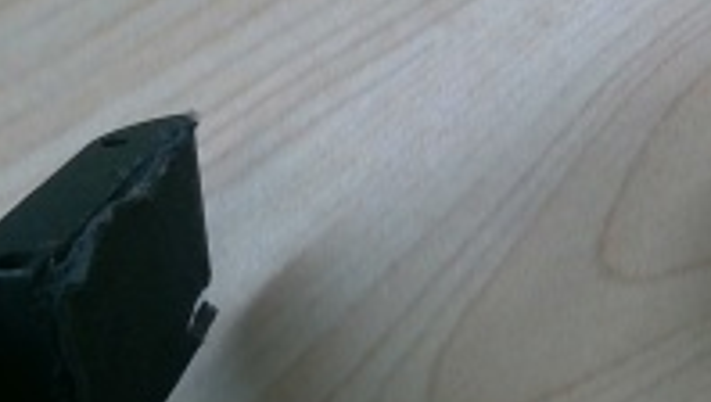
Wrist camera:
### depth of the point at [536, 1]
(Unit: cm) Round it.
12 centimetres

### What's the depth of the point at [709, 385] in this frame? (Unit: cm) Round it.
9 centimetres

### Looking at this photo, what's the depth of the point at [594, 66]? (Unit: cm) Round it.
11 centimetres

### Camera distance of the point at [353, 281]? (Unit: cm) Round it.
11 centimetres

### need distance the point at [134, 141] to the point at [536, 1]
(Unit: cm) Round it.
7 centimetres

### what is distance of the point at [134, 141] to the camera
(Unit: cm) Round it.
9 centimetres

